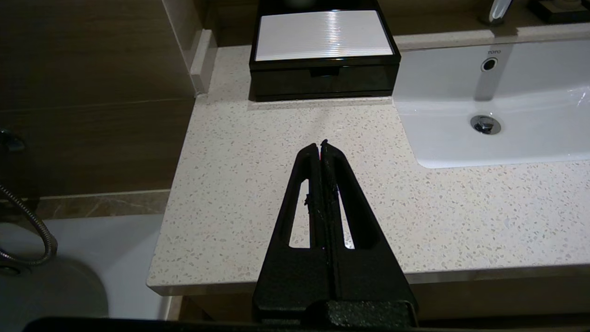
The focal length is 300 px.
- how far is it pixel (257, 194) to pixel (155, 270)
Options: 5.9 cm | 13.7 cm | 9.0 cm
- 13.7 cm
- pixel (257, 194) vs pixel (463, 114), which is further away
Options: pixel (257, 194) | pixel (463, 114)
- pixel (463, 114)
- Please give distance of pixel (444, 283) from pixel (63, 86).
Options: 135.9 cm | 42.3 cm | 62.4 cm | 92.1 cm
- 62.4 cm
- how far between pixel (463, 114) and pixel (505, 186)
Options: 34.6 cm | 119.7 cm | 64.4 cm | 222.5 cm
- 34.6 cm
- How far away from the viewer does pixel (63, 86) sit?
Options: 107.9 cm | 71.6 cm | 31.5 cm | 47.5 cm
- 47.5 cm
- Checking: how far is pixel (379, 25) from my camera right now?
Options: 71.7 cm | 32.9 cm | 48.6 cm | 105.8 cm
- 48.6 cm
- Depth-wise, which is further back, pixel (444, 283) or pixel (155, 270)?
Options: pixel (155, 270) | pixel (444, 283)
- pixel (444, 283)
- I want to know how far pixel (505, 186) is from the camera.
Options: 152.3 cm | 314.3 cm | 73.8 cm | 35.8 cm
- 35.8 cm
